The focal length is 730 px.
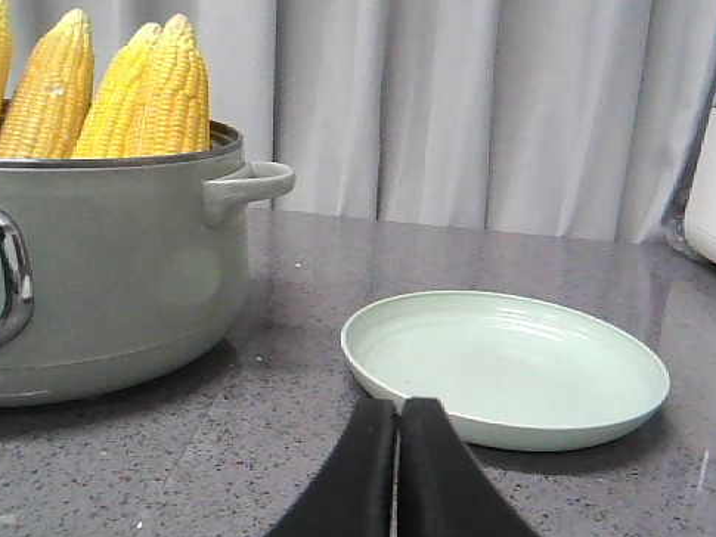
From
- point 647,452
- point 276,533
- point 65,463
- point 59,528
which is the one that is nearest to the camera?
point 276,533

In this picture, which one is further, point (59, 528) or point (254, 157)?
point (254, 157)

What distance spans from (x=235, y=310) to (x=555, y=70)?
1.723 feet

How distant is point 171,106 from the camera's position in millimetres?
461

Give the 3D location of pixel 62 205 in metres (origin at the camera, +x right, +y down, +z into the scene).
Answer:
(-0.136, -0.029, 0.349)

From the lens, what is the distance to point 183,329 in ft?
1.333

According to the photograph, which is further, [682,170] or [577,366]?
[682,170]

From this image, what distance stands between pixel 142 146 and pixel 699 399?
0.385 m

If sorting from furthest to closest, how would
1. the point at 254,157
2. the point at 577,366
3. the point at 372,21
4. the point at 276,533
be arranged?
the point at 254,157, the point at 372,21, the point at 577,366, the point at 276,533

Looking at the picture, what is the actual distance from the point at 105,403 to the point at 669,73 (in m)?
0.679

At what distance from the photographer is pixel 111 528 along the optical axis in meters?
0.312

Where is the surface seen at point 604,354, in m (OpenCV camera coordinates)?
(0.161, 0.057, 0.470)

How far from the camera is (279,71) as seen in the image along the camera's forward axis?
82.8 centimetres

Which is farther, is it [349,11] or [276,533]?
[349,11]

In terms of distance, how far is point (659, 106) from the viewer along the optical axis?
81.0cm

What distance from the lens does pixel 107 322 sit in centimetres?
37.1

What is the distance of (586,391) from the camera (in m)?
0.439

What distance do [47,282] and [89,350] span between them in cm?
4.0

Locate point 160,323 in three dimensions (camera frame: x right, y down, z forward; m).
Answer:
(-0.103, 0.029, 0.391)

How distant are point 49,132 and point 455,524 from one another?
1.551 feet

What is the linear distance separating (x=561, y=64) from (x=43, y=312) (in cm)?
63.9

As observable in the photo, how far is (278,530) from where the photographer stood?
0.079m

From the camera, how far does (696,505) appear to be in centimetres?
35.0
